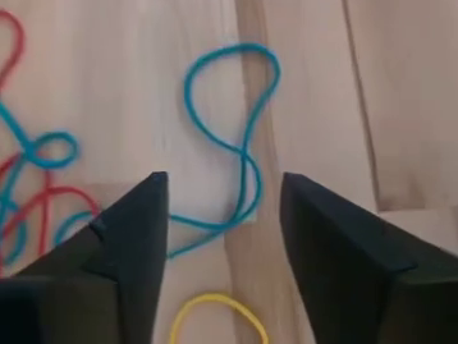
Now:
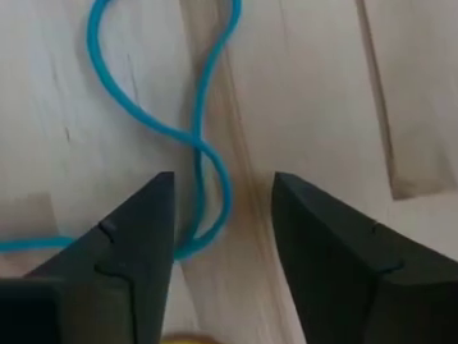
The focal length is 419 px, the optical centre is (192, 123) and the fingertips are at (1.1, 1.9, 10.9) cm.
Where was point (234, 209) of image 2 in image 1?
[263, 198]
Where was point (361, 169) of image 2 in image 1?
[355, 186]
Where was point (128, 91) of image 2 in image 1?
[204, 118]
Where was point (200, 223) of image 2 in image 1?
[240, 205]
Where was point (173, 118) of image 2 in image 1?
[230, 137]
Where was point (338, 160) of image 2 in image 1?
[338, 177]
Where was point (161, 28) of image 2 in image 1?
[230, 84]
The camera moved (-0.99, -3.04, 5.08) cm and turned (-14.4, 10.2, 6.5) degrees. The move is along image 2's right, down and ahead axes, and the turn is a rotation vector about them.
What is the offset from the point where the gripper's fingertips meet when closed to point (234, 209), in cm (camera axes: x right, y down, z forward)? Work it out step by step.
Same point in image 1: (263, 198)
Lens distortion: small
Corrected for the turn = (263, 198) rotated by (14.4, -10.2, -6.5) degrees = (189, 87)
Disparity in y = 87 - 209 = -122 px
Pixels from centre = 87 - 123 = -36 px
Depth = (focal length * move down - pixels from centre * move ahead) / disparity = (419 * (-3.04) - (-36) * 5.08) / (-122) = (-1273.76 - (-182.88)) / (-122) = -1090.88 / (-122) = 8.9 cm
Right of the camera = (x - centre x) * depth / focal length = (234 - 192) * 8.9 / 419 = 0.9 cm
Down from the camera = (y - centre y) * depth / focal length = (209 - 123) * 8.9 / 419 = 1.8 cm
Offset = (right, down, depth) - fingertips = (0.9, 1.8, 8.9) - (1.1, 1.9, 10.9) = (-0.2, -0.1, -2.0) cm
Between the fingers? yes
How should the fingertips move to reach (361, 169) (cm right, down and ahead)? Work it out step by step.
Same point in image 1: (355, 186)
Lens distortion: small
Corrected for the turn = (355, 186) rotated by (14.4, -10.2, -6.5) degrees = (273, 66)
Disparity in y = 66 - 169 = -103 px
Pixels from centre = 66 - 123 = -57 px
Depth = (focal length * move down - pixels from centre * move ahead) / disparity = (419 * (-3.04) - (-57) * 5.08) / (-103) = (-1273.76 - (-289.56)) / (-103) = -984.2 / (-103) = 9.6 cm
Right of the camera = (x - centre x) * depth / focal length = (361 - 192) * 9.6 / 419 = 3.9 cm
Down from the camera = (y - centre y) * depth / focal length = (169 - 123) * 9.6 / 419 = 1.1 cm
Offset = (right, down, depth) - fingertips = (3.9, 1.1, 9.6) - (1.1, 1.9, 10.9) = (2.8, -0.8, -1.3) cm
Between the fingers? maybe
